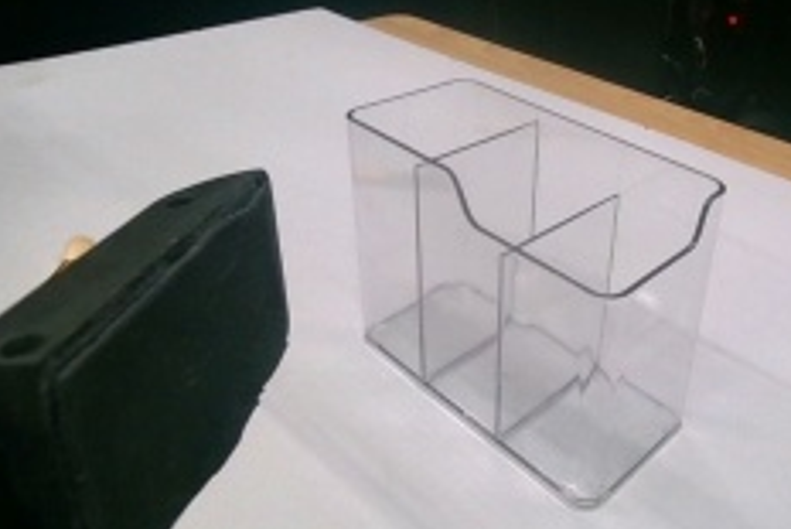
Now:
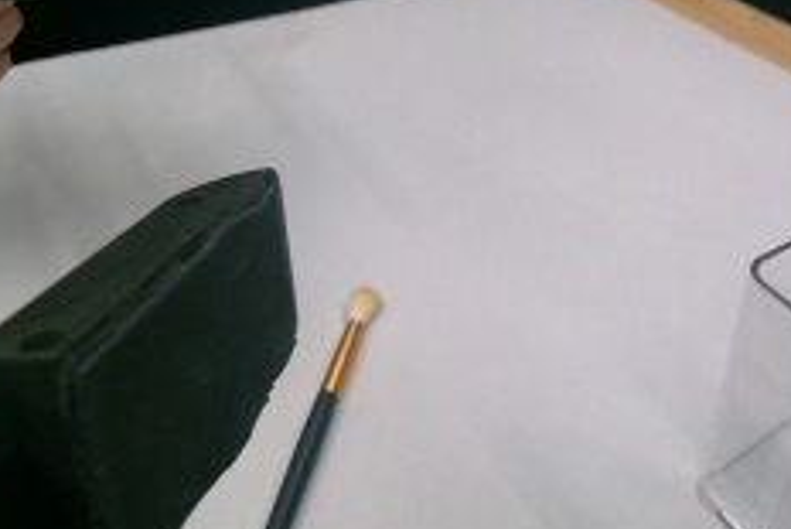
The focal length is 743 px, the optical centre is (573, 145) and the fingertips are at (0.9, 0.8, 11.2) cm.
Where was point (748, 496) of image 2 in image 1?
[406, 336]
